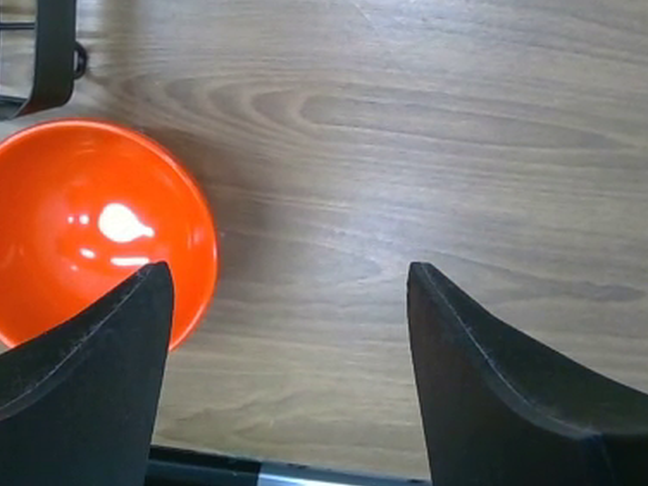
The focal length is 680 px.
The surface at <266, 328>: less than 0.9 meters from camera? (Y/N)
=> Y.
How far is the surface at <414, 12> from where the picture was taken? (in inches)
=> ~12.2 inches.
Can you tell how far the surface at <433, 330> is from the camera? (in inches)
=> ~4.6 inches.
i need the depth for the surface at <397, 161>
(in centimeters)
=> ~32.9 centimeters.
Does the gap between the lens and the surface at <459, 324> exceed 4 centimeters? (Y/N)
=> Y.
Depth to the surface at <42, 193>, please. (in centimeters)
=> ~30.1 centimeters.
